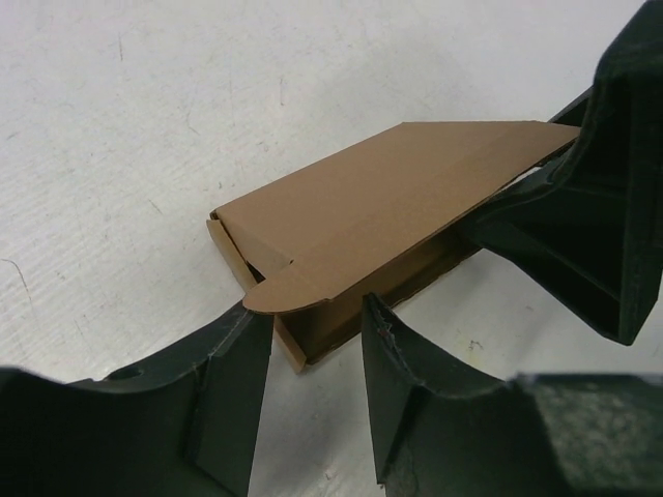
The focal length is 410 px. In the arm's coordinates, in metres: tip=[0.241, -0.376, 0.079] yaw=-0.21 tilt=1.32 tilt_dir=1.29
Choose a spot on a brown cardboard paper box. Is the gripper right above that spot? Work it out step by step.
Brown cardboard paper box: pixel (357, 223)
Where the gripper would land: (315, 300)
Offset right in the picture ≈ 0.010 m
Offset up in the picture ≈ 0.022 m
Picture right, in the arm's axes = (cos(yaw), sin(yaw)) = (cos(-0.21), sin(-0.21)) = (0.978, -0.208)
Picture up, in the arm's axes = (-sin(yaw), cos(yaw)) = (0.208, 0.978)
Move = offset right × picture right + offset up × picture up = 0.010 × (0.978, -0.208) + 0.022 × (0.208, 0.978) = (0.014, 0.019) m
Target = tip + move = (0.241, -0.376) + (0.014, 0.019) = (0.255, -0.357) m
Distance to move = √(0.014² + 0.019²) = 0.024 m
Lined up (within 0.02 m)? 0.024 ≥ 0.02, so no
